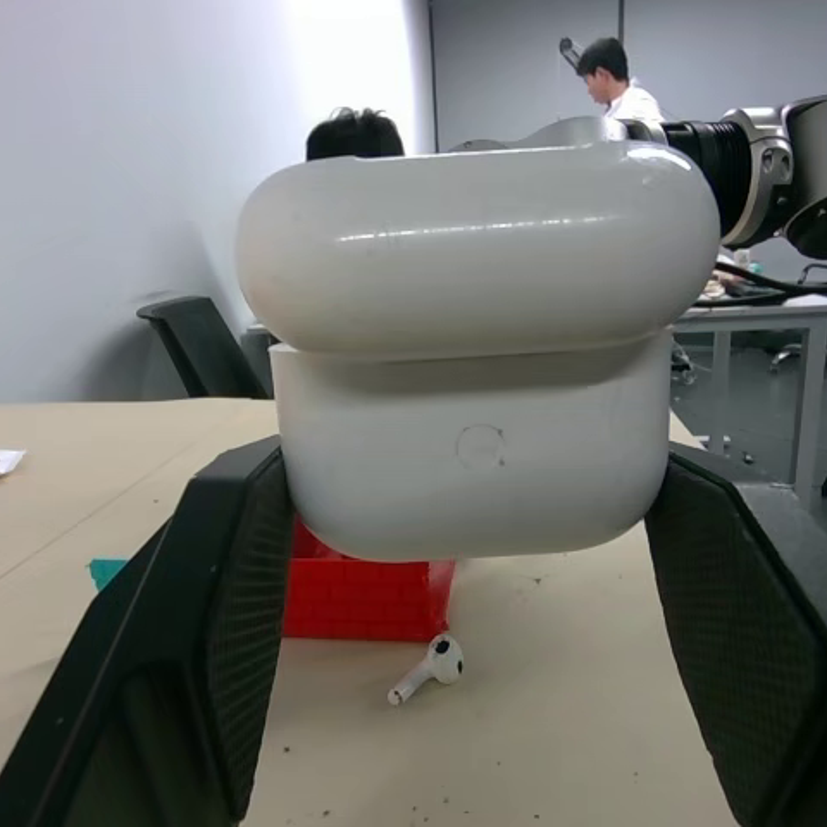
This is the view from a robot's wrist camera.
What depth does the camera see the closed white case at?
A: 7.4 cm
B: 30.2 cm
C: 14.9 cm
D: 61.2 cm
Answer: A
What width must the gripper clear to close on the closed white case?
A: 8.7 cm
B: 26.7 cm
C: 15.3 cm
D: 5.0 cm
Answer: D
